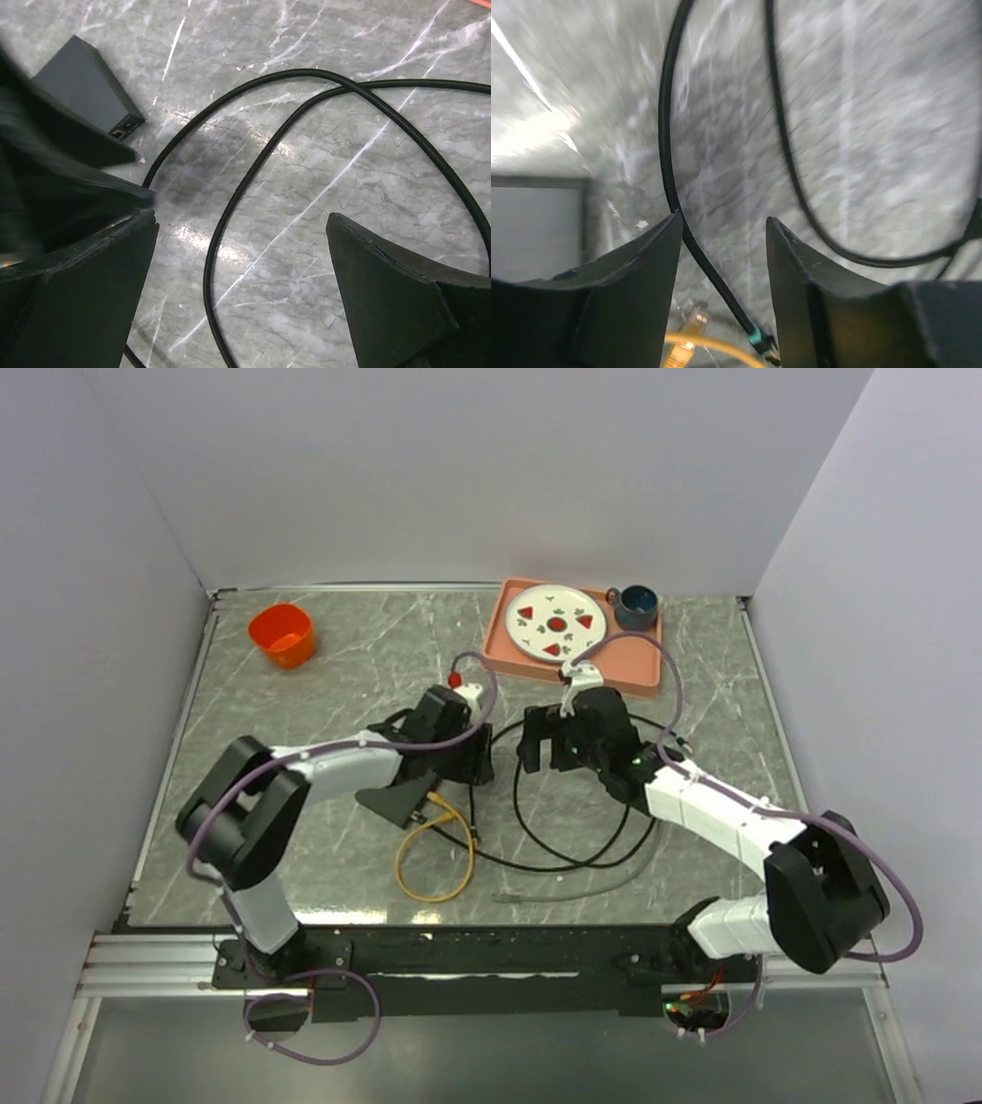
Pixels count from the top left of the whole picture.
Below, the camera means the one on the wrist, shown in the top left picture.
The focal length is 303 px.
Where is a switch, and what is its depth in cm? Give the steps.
Position in the image: (85, 81)
Edges: (54, 55), (133, 130)
Size in pixels = √((133 − 54)² + (130 − 55)²) = 109 px
Real size ≈ 10.3 cm
Depth = focal length × real size ÷ size in pixels = 303 × 10.3 ÷ 109 = 28.6 cm
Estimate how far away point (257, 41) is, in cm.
25.8
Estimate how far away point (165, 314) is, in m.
0.270
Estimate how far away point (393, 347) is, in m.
0.080
